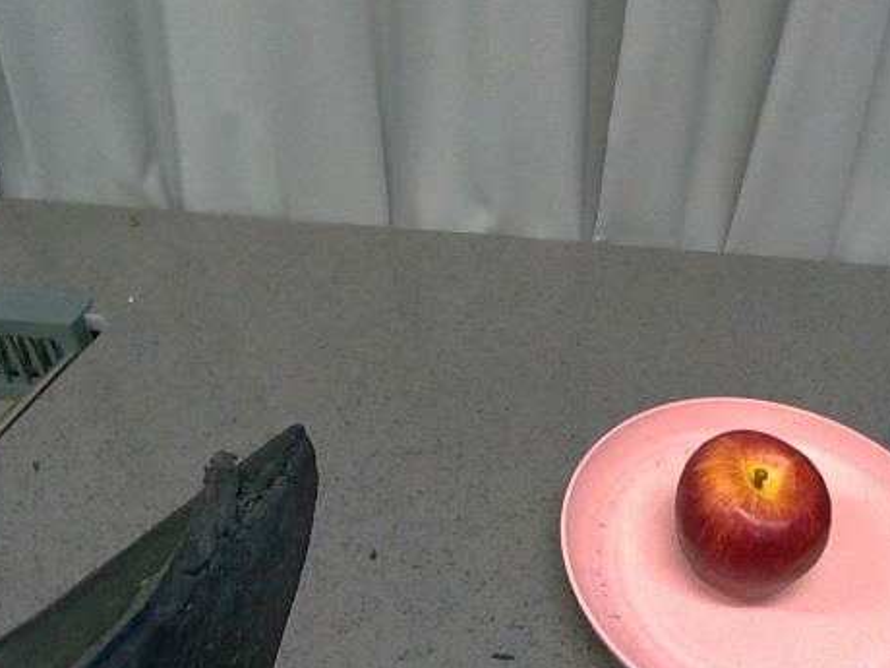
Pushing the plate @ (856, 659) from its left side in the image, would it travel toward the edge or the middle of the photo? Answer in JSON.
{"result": "the edge"}
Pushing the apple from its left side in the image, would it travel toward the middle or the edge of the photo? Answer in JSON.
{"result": "the edge"}
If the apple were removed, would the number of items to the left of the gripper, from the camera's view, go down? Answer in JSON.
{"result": "no"}
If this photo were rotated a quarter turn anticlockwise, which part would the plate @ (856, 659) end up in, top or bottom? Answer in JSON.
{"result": "top"}
